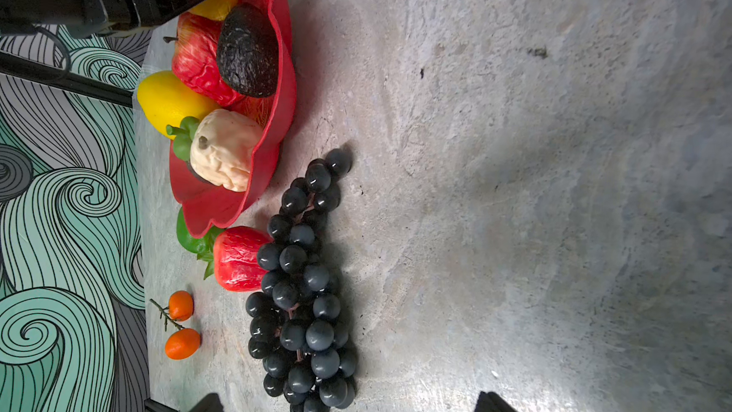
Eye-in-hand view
Q1. Rotating the image by a full turn, which half holds the small orange fruit at x=183, y=343, left or right?
A1. left

Q2. If a right-to-left scan line sweeps across the photo, does it pass the gripper after or before the small orange fruit at x=183, y=343?
A2. before

